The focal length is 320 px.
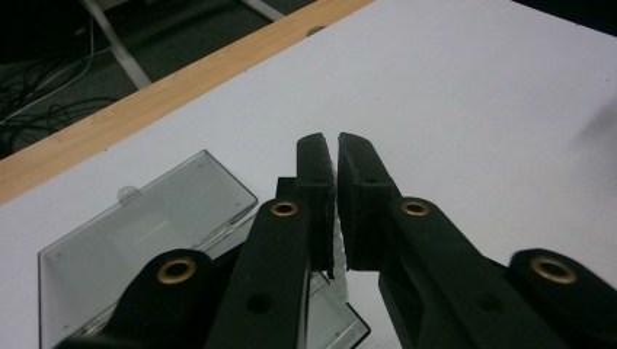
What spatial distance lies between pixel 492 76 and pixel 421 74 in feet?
0.291

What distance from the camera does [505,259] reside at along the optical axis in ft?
0.888

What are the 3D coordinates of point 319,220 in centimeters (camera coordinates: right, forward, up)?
(0.3, 8.5, -1.2)

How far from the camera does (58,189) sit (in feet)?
1.133

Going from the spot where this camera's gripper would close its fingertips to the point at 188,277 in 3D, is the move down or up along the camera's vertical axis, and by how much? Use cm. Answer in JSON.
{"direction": "down", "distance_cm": 1.8}

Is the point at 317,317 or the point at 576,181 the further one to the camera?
the point at 576,181

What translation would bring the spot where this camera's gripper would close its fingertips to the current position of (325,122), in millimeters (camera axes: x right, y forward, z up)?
(10, 262, 63)

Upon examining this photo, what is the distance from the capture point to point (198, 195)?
32.7 centimetres

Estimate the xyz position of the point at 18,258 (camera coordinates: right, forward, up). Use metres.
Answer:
(-0.280, 0.303, -0.081)

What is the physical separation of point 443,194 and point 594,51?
321mm

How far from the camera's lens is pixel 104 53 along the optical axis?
162.9 cm

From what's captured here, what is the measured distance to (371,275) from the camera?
0.271m

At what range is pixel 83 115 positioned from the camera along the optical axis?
53.93 inches

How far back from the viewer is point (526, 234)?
11.11 inches

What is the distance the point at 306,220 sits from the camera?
0.072m

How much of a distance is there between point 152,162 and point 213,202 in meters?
0.099

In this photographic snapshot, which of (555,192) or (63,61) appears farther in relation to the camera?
(63,61)

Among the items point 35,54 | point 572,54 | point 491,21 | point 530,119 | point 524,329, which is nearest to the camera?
point 524,329

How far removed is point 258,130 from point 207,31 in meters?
1.550

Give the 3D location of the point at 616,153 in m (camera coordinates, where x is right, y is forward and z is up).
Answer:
(0.317, 0.324, 0.022)

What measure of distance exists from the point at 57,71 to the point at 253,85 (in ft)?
5.526

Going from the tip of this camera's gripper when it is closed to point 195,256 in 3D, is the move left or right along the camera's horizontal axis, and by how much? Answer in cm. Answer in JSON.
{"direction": "left", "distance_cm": 3.3}

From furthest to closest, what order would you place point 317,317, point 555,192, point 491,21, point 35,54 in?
point 35,54
point 491,21
point 555,192
point 317,317

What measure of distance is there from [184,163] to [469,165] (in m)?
0.306

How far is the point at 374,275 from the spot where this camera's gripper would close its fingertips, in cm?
18.6

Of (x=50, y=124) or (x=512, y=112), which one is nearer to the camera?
(x=512, y=112)

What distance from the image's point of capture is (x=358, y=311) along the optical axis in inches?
10.04
